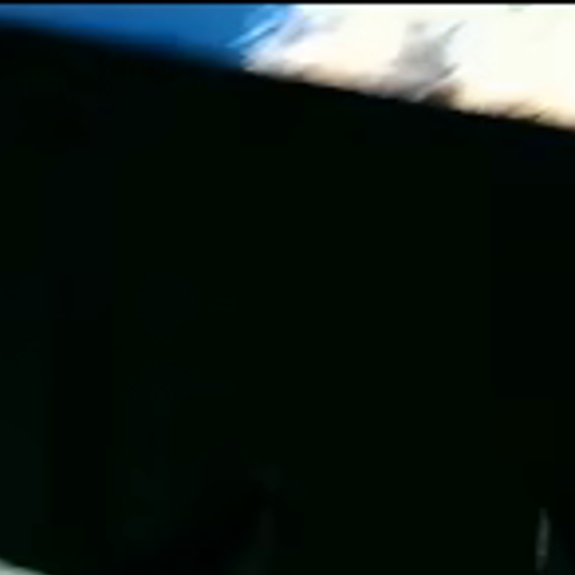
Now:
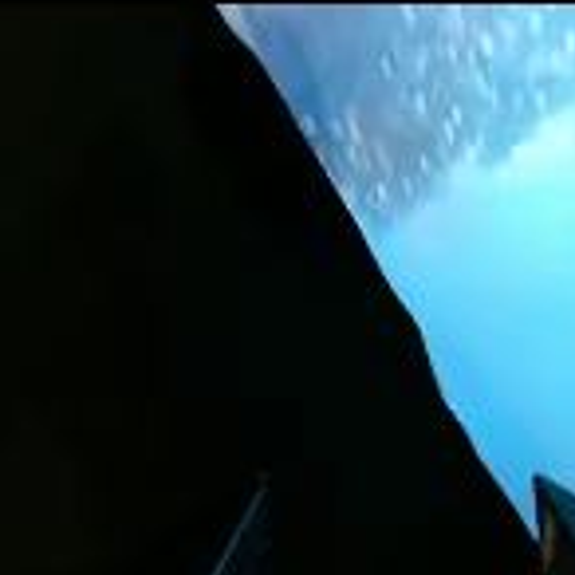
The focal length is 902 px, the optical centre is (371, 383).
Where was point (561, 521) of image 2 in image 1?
on the gripper
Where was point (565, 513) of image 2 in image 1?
on the gripper
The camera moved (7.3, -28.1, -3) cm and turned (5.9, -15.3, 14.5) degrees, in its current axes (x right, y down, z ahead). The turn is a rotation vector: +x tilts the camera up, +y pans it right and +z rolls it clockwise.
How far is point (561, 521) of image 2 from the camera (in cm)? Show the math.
In image 1: it moves with the camera, so can't triangulate
Estimated depth ≈ 14.4 cm
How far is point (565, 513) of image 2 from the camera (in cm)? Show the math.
In image 1: it moves with the camera, so can't triangulate
Estimated depth ≈ 14.6 cm
